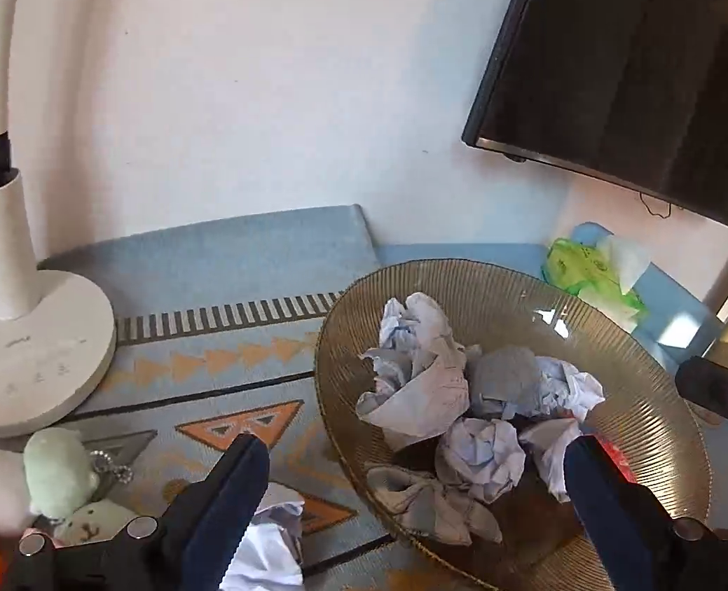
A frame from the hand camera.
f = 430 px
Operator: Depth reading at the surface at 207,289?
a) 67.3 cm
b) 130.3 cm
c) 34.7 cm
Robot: c
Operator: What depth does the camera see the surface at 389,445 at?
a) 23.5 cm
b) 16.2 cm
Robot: a
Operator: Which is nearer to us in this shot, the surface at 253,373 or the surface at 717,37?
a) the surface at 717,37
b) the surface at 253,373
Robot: b
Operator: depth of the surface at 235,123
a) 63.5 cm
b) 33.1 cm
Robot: b
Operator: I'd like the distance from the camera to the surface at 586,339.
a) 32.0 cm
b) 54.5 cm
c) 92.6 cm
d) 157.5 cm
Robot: a
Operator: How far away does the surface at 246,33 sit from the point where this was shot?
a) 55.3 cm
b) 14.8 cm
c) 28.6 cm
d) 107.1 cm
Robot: c
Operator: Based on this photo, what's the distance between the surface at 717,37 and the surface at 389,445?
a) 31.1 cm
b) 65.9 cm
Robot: b
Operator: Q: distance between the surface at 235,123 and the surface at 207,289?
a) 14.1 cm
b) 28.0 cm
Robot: a
